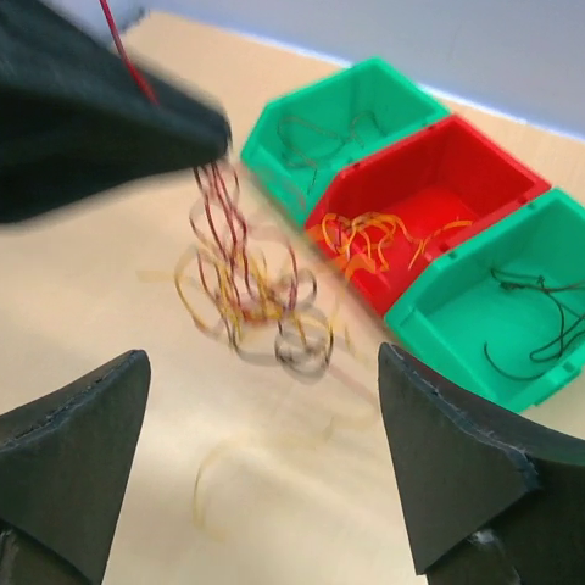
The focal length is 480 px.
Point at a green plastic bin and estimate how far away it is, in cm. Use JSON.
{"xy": [456, 310], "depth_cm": 42.9}
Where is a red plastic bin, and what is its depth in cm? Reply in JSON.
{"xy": [443, 179], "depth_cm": 50.4}
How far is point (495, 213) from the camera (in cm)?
39.3
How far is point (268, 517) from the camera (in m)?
0.35
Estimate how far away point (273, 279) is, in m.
0.46
